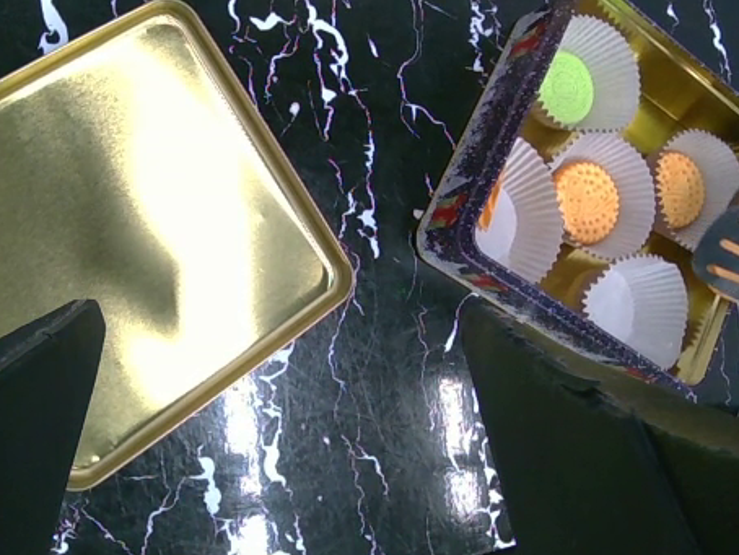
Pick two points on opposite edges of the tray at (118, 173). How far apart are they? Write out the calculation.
True size ≈ 17.9 cm
Opposite edges: (0, 79), (217, 393)
Size in pixels = √((217 − 0)² + (393 − 79)²) = 382 px
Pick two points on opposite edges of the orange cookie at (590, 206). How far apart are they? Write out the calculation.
True size ≈ 4.8 cm
Opposite edges: (580, 161), (598, 240)
Size in pixels = √((598 − 580)² + (240 − 161)²) = 81 px
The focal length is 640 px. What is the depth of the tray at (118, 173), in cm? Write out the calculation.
Depth = focal length × true size ÷ size in pixels = 640 × 17.9 ÷ 382 = 30.0 cm
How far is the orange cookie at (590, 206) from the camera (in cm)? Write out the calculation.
Depth = focal length × true size ÷ size in pixels = 640 × 4.8 ÷ 81 = 37.9 cm
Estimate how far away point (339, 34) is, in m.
0.35
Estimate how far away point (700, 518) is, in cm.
6.6
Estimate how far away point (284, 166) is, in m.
0.33
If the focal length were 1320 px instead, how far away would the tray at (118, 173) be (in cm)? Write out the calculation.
Depth = focal length × true size ÷ size in pixels = 1320 × 17.9 ÷ 382 = 61.9 cm
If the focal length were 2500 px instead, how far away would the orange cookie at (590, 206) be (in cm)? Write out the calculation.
Depth = focal length × true size ÷ size in pixels = 2500 × 4.8 ÷ 81 = 148.1 cm
